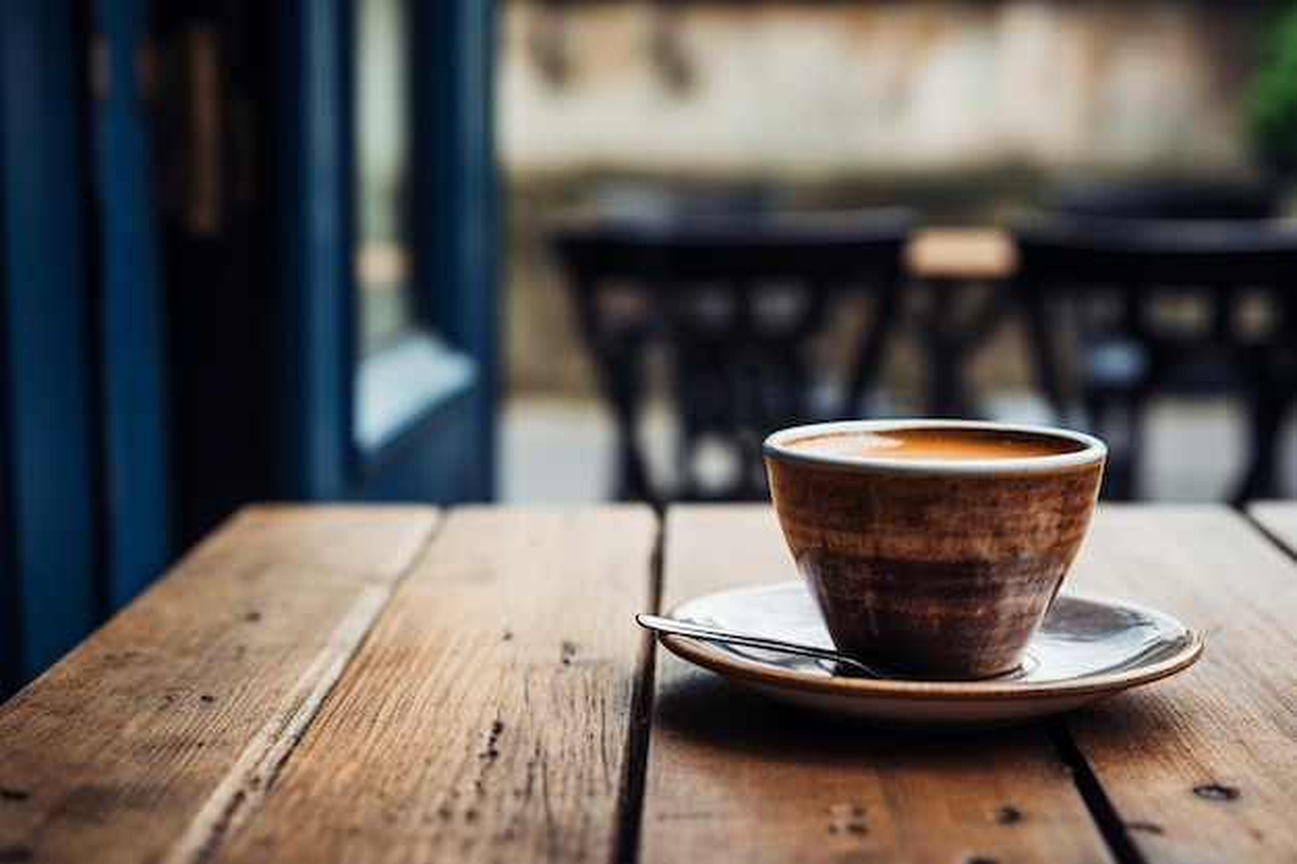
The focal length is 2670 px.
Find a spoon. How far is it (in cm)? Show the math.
Pixel: (753, 641)
Endpoints: (635, 618), (885, 676)
Size in pixels = √((885 - 635)² + (676 - 618)²) = 257 px
Actual size ≈ 7.4 cm
Distance = focal length × actual size / size in pixels = 2670 × 7.4 / 257 = 76.9 cm
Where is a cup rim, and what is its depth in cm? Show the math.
Pixel: (945, 465)
Endpoints: (763, 444), (1107, 452)
Size in pixels = √((1107 - 763)² + (452 - 444)²) = 344 px
Actual size ≈ 9.5 cm
Distance = focal length × actual size / size in pixels = 2670 × 9.5 / 344 = 73.7 cm
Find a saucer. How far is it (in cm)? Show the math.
Pixel: (1043, 682)
Endpoints: (661, 641), (1192, 661)
Size in pixels = √((1192 - 661)² + (661 - 641)²) = 531 px
Actual size ≈ 14.8 cm
Distance = focal length × actual size / size in pixels = 2670 × 14.8 / 531 = 74.4 cm
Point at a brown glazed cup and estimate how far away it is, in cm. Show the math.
Pixel: (935, 533)
Endpoints: (782, 525), (1080, 541)
Size in pixels = √((1080 - 782)² + (541 - 525)²) = 298 px
Actual size ≈ 8.1 cm
Distance = focal length × actual size / size in pixels = 2670 × 8.1 / 298 = 72.6 cm
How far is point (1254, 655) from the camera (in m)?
0.82
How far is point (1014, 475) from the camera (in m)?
0.71
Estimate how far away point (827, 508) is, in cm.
72.3
